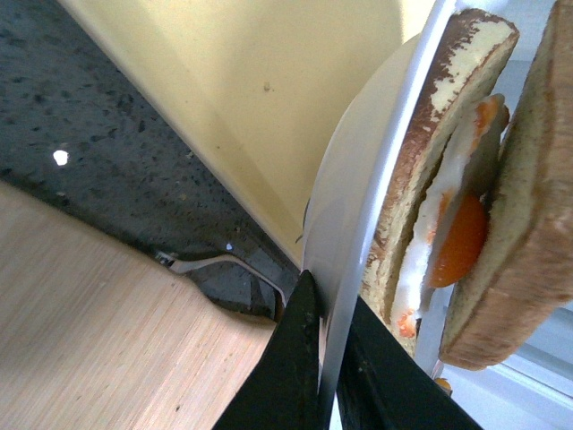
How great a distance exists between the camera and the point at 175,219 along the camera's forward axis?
12.4 cm

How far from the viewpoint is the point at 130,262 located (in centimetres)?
10.4

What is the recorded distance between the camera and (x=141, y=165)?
0.354ft

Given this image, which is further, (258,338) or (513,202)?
(258,338)

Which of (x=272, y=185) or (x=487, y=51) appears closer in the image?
(x=487, y=51)

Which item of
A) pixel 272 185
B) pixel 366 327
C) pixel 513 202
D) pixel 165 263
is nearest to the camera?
pixel 366 327

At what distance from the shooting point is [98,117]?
9.4 centimetres

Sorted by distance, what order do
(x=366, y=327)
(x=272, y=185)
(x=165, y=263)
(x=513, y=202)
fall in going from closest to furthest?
(x=366, y=327) < (x=513, y=202) < (x=165, y=263) < (x=272, y=185)

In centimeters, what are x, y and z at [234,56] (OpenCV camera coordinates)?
(-1.8, -5.6, 12.2)

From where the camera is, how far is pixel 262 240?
0.549 feet

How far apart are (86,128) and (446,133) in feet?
0.330

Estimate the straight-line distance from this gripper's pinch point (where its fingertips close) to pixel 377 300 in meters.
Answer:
0.030

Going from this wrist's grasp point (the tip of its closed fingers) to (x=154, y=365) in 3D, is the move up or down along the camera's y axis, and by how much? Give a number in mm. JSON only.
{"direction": "down", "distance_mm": 30}

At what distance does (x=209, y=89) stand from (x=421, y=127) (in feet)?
0.222

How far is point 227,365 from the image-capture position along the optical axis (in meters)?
0.159

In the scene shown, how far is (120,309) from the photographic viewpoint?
107 mm

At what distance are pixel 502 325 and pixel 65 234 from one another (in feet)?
0.409

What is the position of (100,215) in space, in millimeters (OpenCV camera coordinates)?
(-53, -1, 102)

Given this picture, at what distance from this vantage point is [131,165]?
10.5 centimetres

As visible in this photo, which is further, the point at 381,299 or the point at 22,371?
the point at 381,299

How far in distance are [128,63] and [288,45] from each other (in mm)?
70

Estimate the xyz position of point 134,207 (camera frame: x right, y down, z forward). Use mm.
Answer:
(-47, -4, 110)

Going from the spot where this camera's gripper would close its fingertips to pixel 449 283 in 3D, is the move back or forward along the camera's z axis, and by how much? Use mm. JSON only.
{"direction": "forward", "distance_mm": 26}

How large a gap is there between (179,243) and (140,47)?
0.064 meters

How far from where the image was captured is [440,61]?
99 mm

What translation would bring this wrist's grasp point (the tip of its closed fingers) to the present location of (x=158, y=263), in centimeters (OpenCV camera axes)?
(-5.0, -0.7, 1.3)

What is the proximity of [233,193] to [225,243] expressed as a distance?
0.023 meters
